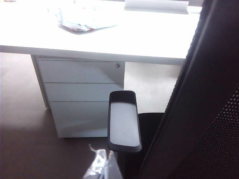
**Estimate depth: point [110, 111].**
50.0 cm

**Work out which of point [81, 78] and point [150, 85] is closer to the camera.**
point [81, 78]

**Which of the drawer cabinet at [82, 94] and point [104, 51] is at the greater distance from the camera?**
the drawer cabinet at [82, 94]

**depth of point [2, 13]**
86.1 cm

